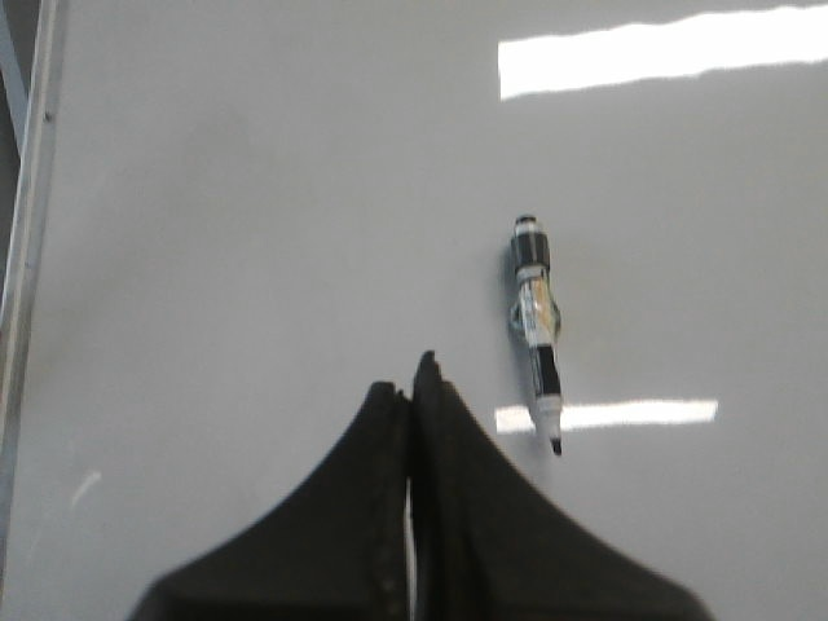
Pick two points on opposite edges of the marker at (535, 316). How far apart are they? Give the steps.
Actual size ≈ 12.8 cm
Endpoints: (533, 216), (539, 431)
Size in pixels = sqrt((539 - 533)^2 + (431 - 216)^2) = 215 px
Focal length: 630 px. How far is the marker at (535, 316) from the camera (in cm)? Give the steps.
Depth = focal length * actual size / size in pixels = 630 * 12.8 / 215 = 37.5 cm
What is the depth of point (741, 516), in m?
0.350
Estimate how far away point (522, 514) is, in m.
0.077
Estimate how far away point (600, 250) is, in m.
0.399
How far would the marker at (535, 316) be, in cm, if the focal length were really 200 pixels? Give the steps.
Depth = focal length * actual size / size in pixels = 200 * 12.8 / 215 = 11.9 cm
